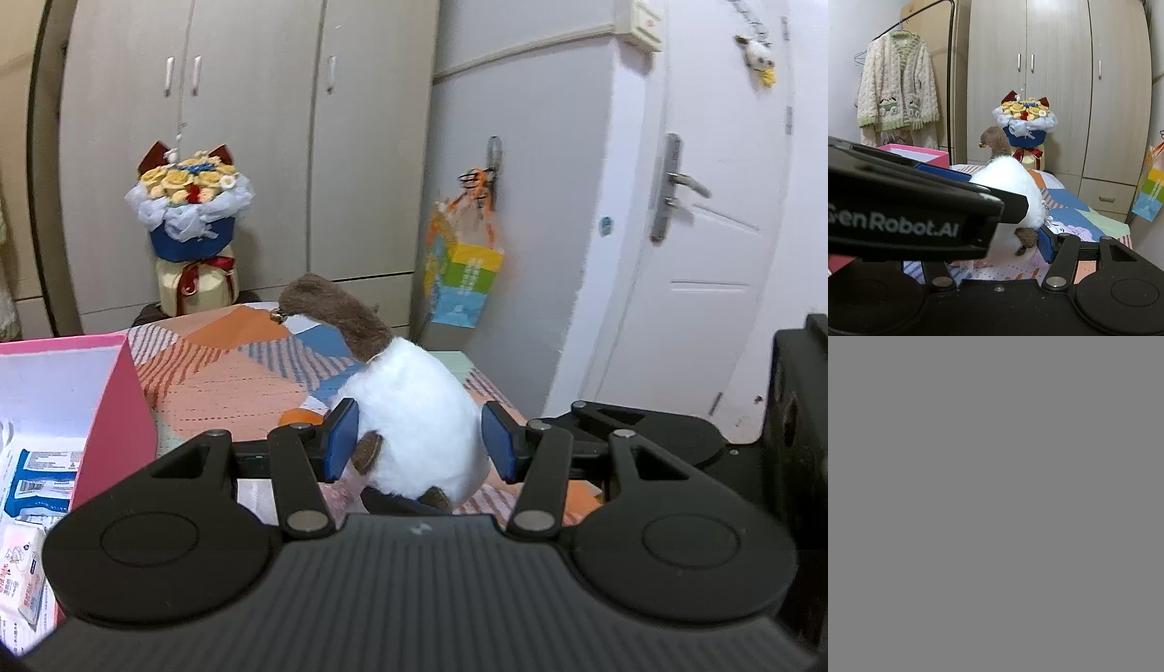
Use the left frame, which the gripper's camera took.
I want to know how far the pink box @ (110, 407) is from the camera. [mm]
about 188 mm
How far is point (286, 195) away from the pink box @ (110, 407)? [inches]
about 33.6 in
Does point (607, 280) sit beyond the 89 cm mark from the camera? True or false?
false
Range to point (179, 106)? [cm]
about 69.7 cm
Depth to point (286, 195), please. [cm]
about 93.9 cm
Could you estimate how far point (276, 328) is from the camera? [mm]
about 501 mm
